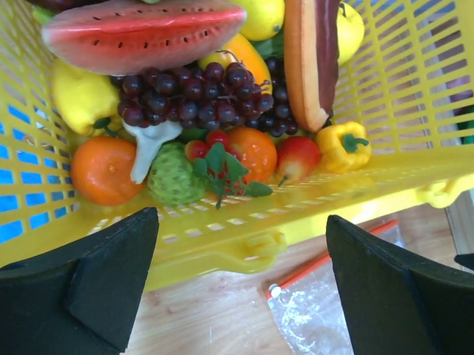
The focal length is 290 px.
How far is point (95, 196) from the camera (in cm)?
29.6
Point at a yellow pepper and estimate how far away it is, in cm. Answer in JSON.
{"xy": [344, 146], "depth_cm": 39.3}
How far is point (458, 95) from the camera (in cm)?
31.1
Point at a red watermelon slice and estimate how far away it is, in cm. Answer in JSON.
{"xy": [112, 37], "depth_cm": 21.5}
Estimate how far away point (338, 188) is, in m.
0.272
